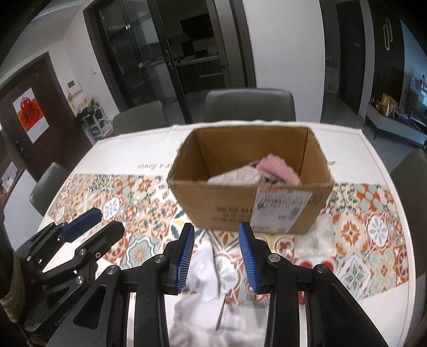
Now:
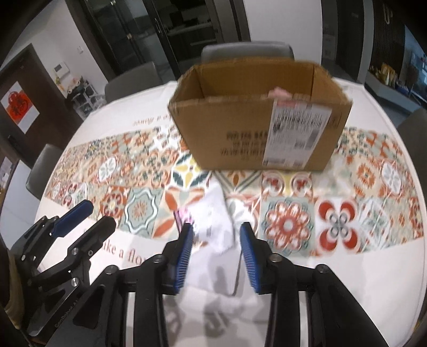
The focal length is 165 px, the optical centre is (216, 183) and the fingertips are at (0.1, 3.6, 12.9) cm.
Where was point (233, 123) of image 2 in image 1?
[222, 201]
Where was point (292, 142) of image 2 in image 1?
[275, 215]
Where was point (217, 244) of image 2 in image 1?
[204, 294]
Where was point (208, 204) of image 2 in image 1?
[199, 258]
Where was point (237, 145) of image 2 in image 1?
[226, 216]
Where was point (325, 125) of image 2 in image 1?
[306, 204]
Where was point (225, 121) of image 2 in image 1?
[215, 199]
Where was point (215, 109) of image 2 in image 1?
[206, 190]
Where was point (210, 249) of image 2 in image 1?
[198, 297]
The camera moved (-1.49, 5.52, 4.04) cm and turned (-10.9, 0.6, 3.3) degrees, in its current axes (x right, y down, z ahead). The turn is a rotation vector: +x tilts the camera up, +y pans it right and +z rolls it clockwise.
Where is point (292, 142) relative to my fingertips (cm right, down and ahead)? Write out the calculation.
Match in image 1: (275, 215)
Lens distortion: too large to triangulate
Depth ≈ 20.5 cm
Right of the camera ≈ 10.6 cm
Down from the camera ≈ -5.7 cm
From the fingertips = (right, down, depth) - fingertips = (10.6, -5.7, 20.5) - (0.1, 3.6, 12.9) = (10.5, -9.3, 7.6) cm
Between the fingers? no
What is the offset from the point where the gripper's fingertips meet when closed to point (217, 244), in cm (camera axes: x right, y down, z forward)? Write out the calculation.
Match in image 1: (204, 294)
Lens distortion: too large to triangulate
Depth ≈ 22.4 cm
Right of the camera ≈ 0.2 cm
Down from the camera ≈ 8.6 cm
From the fingertips = (right, down, depth) - fingertips = (0.2, 8.6, 22.4) - (0.1, 3.6, 12.9) = (0.1, 5.0, 9.5) cm
Between the fingers? no
